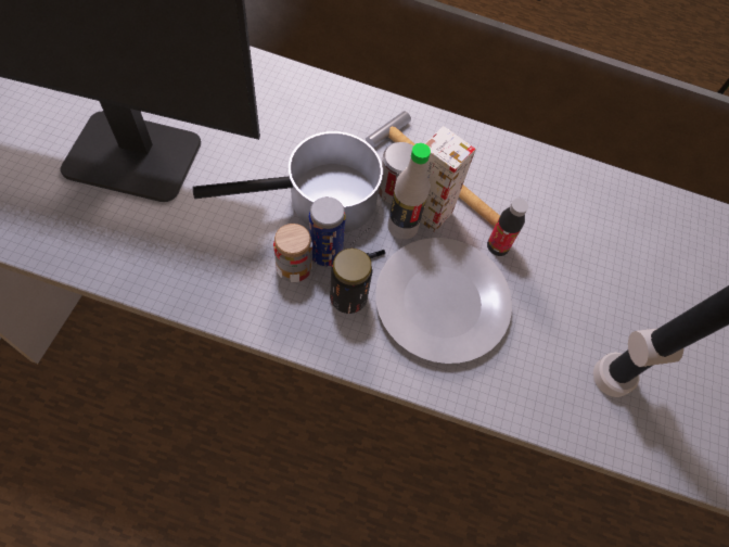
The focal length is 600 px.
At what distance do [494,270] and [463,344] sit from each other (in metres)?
0.161

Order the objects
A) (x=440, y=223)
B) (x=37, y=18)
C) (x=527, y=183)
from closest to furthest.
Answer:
(x=37, y=18) → (x=440, y=223) → (x=527, y=183)

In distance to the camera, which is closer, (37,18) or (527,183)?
(37,18)

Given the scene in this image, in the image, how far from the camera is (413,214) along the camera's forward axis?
1081 mm

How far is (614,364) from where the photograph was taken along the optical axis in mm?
1007

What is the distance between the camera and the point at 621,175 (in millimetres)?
1274

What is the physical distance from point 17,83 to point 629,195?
1274 mm

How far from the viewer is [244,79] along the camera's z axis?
0.934 metres

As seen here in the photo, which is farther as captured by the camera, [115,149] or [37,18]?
[115,149]

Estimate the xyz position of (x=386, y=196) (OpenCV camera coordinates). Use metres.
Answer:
(0.044, -0.149, 1.175)

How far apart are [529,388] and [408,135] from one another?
0.583m

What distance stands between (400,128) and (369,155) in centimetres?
15.9

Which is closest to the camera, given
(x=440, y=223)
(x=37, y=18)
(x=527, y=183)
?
(x=37, y=18)

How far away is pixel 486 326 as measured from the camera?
42.32 inches

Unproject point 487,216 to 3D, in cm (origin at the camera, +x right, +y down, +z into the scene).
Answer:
(24.3, -11.2, 117.4)

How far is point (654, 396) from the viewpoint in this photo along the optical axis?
104.6 cm

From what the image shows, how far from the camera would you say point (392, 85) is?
5.111ft

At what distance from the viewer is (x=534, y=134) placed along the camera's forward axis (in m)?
1.529

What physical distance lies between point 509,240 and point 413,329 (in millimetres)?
245

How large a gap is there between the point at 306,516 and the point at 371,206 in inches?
35.95

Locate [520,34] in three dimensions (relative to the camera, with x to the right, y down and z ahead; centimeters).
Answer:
(34.2, -52.5, 130.3)

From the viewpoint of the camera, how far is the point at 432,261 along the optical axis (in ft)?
3.714
